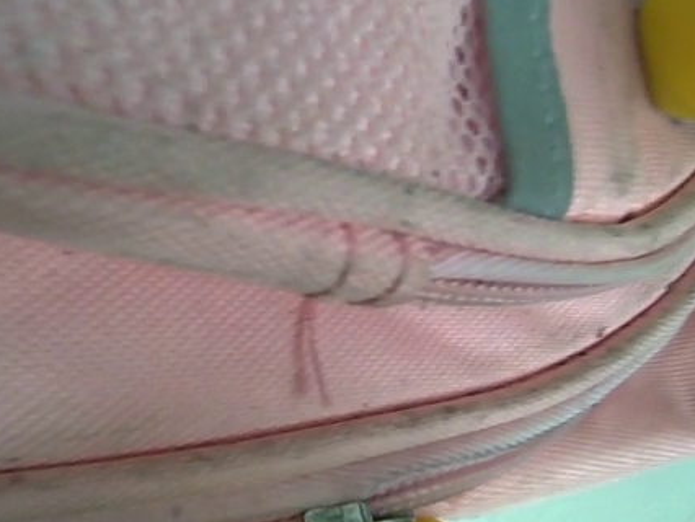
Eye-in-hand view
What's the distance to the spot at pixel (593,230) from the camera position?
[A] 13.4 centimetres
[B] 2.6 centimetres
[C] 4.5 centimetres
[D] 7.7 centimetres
[D] 7.7 centimetres
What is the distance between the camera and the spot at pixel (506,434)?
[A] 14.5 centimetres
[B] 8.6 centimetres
[B] 8.6 centimetres
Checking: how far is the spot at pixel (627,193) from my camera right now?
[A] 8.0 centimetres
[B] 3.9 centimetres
[A] 8.0 centimetres
